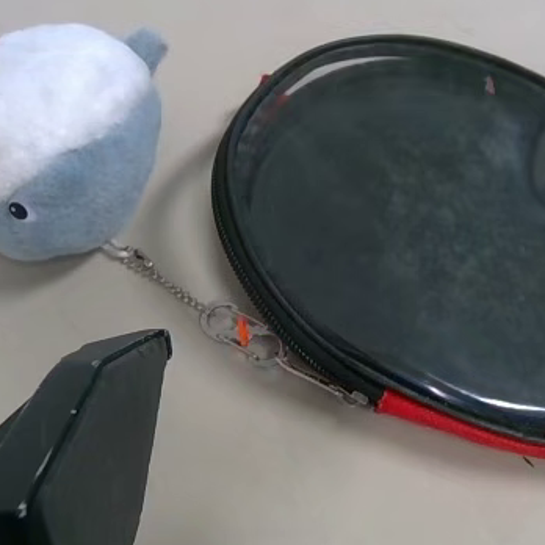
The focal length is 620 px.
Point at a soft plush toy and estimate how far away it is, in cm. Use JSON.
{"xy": [44, 127], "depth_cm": 16.4}
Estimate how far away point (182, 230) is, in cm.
22.3
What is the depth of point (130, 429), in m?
0.083
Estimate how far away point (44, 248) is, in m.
0.184
